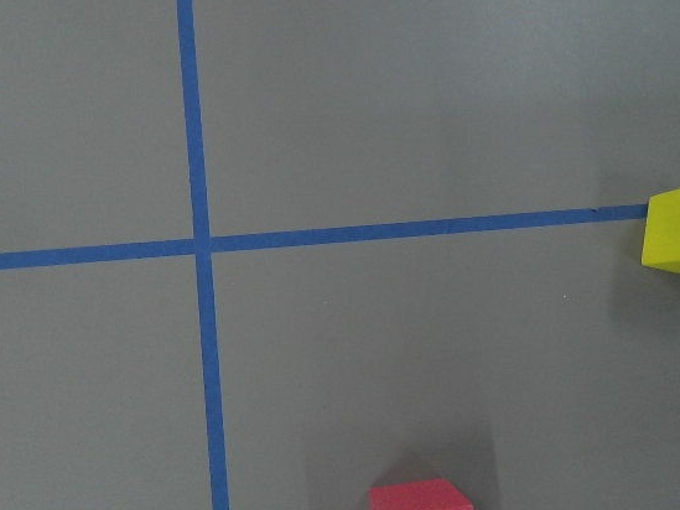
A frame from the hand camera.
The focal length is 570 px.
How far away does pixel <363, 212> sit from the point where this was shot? 0.378 m
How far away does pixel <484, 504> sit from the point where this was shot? 0.375 m
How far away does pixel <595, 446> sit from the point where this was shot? 0.388 m
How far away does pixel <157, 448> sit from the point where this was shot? 0.349 m
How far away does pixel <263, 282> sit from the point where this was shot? 0.366 m
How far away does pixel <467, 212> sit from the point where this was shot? 0.388 m
